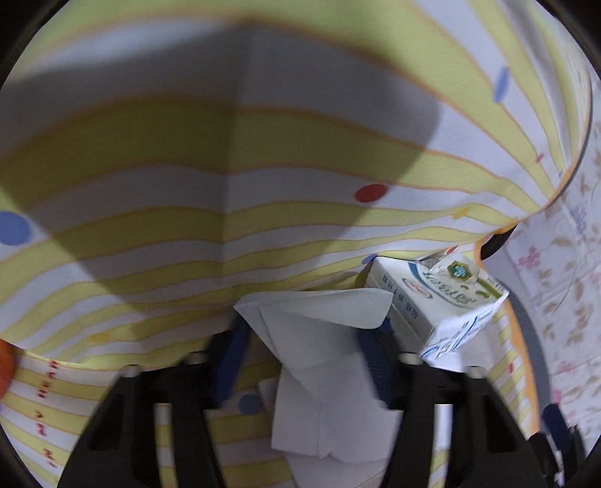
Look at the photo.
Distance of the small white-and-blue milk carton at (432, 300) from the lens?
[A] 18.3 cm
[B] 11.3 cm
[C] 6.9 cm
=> [B] 11.3 cm
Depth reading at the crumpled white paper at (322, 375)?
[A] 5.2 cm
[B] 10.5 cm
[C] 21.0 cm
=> [B] 10.5 cm
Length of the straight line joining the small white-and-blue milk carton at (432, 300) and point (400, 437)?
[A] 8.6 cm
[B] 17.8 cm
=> [A] 8.6 cm
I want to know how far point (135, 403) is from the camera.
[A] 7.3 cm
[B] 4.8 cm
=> [B] 4.8 cm
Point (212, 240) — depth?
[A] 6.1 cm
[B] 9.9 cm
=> [A] 6.1 cm
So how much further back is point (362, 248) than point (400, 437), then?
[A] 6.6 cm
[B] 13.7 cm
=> [A] 6.6 cm
